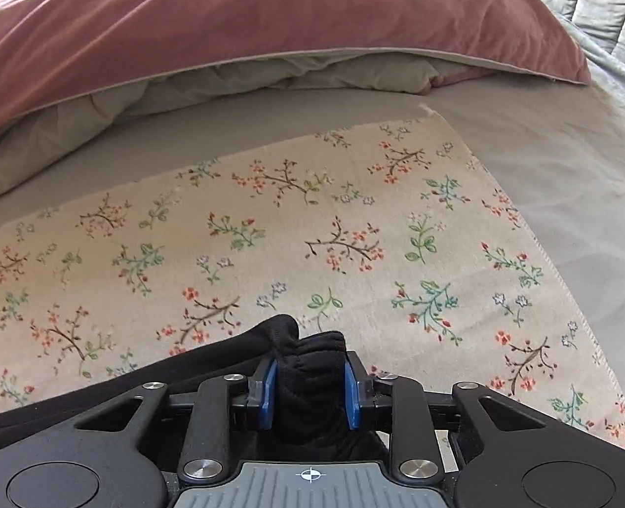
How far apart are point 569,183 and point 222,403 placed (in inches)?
14.72

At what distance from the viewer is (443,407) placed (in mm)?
84

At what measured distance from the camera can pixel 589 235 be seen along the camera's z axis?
0.264 metres

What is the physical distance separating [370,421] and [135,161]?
1.095 ft

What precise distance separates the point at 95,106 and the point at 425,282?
35.4cm

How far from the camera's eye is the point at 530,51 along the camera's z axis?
0.400 m

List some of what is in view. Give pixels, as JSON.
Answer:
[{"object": "gathered waistband", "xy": [312, 350]}]

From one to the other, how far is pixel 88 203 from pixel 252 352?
9.30 inches

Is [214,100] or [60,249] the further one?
[214,100]

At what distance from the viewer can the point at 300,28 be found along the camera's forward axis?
0.320 m

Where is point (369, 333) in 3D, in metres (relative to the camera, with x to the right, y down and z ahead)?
(0.034, 0.049, 0.220)

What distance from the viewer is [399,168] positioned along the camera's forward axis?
0.307 metres

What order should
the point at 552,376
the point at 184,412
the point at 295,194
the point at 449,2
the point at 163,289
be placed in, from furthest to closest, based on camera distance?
the point at 449,2 → the point at 295,194 → the point at 163,289 → the point at 552,376 → the point at 184,412

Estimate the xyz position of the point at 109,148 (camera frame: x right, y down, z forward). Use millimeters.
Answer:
(-217, -115, 342)

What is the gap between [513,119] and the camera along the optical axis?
36.5 centimetres

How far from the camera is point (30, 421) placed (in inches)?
5.54

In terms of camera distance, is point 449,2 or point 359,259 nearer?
point 359,259

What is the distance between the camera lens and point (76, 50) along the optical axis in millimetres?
265
